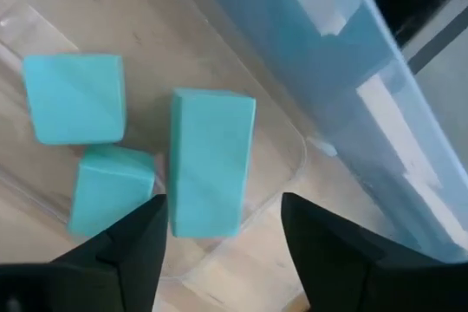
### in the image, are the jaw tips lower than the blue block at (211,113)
Yes

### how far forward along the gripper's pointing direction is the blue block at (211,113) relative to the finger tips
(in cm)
1.1 centimetres

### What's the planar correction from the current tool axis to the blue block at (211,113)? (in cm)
0.6 centimetres to the left, 3.3 centimetres up

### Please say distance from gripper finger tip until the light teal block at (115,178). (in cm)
4.5 centimetres

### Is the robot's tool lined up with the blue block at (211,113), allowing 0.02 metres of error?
No

